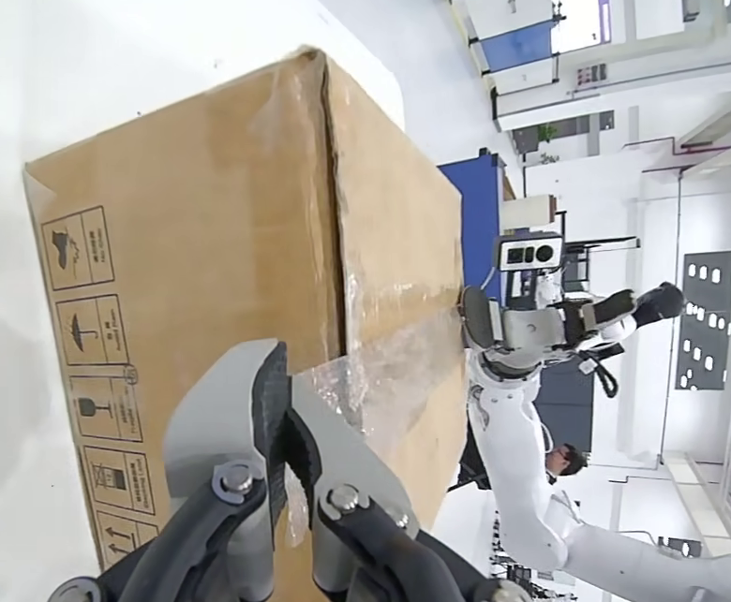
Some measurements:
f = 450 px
[request] What's the additional depth of the surface at x=320, y=37 compared with the surface at x=416, y=586 (mm)? No need to be exact.
[reply] ~524 mm.
[request] What's the additional depth of the surface at x=613, y=190 compared with the surface at x=660, y=565 (mm)? No need to be exact.
[reply] ~6548 mm.
[request] What's the additional depth of the surface at x=720, y=286 compared with the surface at x=397, y=562 (mm)? No need to be exact.
[reply] ~6658 mm.
[request] Along the viewing direction, how far away is the surface at x=576, y=96 (mm)? No need to be exact.
[reply] ~6492 mm.
[request] Estimate, in the real 3D scene, the distance from the surface at x=720, y=286 to the surface at x=660, y=565. Measure in mm. No need to be exact.
[reply] ~7536 mm.
